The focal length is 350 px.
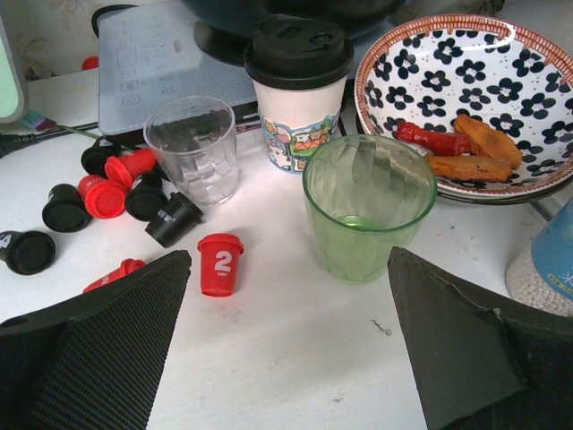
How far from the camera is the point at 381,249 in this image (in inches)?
8.47

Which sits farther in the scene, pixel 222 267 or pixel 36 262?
pixel 36 262

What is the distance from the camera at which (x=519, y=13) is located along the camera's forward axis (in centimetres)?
38.5

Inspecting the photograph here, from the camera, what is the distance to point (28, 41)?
487 millimetres

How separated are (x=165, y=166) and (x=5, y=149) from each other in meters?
0.233

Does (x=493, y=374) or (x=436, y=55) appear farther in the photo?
(x=436, y=55)

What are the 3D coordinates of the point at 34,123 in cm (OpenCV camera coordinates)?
(-29.5, -10.9, 40.3)

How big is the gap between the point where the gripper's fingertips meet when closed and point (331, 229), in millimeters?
69

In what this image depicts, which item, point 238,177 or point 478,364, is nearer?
point 478,364

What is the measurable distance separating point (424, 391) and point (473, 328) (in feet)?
0.137

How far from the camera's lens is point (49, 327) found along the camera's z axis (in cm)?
7.1

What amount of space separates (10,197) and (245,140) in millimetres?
243

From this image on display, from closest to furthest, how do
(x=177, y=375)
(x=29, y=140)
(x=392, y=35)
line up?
(x=177, y=375) < (x=392, y=35) < (x=29, y=140)

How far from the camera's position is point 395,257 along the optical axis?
0.142 metres

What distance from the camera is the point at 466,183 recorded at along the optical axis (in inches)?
11.62

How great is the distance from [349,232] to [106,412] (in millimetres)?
147

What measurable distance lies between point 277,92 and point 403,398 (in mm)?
234

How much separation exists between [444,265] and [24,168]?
16.85 inches

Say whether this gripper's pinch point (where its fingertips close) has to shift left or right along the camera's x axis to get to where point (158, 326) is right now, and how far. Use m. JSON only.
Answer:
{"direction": "left", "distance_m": 0.039}

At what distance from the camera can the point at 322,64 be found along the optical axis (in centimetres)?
25.8

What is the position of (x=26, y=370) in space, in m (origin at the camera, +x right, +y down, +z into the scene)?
(-0.046, 0.027, 0.060)

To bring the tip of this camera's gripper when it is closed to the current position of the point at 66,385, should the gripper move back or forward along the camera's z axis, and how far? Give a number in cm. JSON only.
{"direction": "back", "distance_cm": 7.8}

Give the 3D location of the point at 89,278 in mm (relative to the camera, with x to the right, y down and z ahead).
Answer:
(-165, 51, 290)

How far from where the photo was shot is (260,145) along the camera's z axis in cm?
37.9

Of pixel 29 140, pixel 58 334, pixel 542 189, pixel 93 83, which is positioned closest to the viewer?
pixel 58 334

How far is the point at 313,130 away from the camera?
0.302 meters

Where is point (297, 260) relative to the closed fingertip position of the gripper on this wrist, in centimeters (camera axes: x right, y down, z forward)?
(1.3, 1.8, 14.4)
